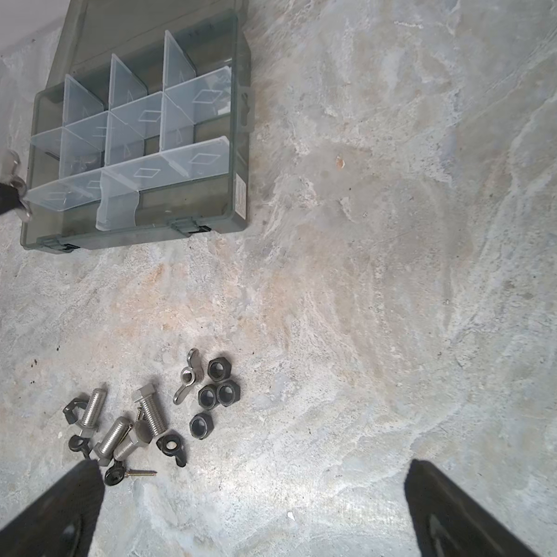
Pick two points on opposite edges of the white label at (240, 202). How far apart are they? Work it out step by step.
Real size ≈ 3.6 cm
Endpoints: (240, 177), (240, 216)
Size in the image = 216 − 177 = 39 px
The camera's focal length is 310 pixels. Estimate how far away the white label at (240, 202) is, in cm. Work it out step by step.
Depth = focal length × real size ÷ size in the image = 310 × 3.6 ÷ 39 = 28.6 cm
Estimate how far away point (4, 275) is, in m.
0.48
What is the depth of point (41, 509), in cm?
7.1
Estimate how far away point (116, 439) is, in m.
0.35
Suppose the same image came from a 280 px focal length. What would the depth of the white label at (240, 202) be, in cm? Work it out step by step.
Depth = focal length × real size ÷ size in the image = 280 × 3.6 ÷ 39 = 25.8 cm
